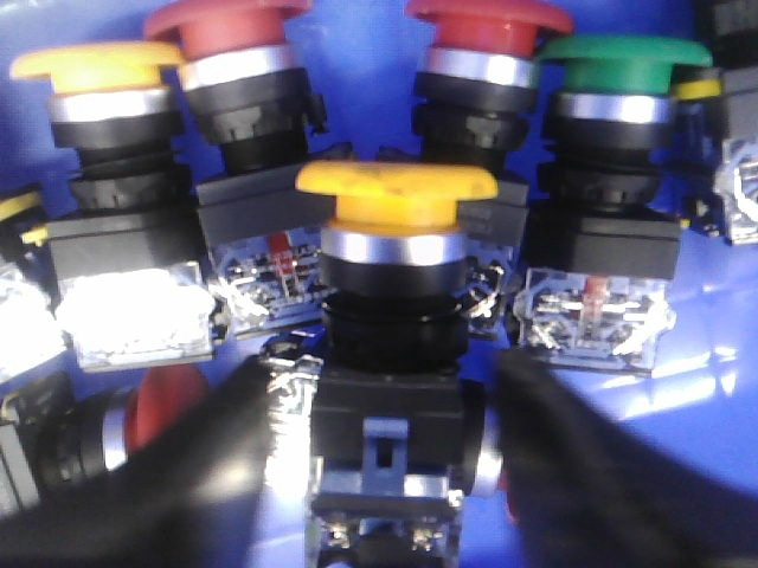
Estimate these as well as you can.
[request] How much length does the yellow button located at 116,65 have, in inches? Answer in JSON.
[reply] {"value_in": 1.4}
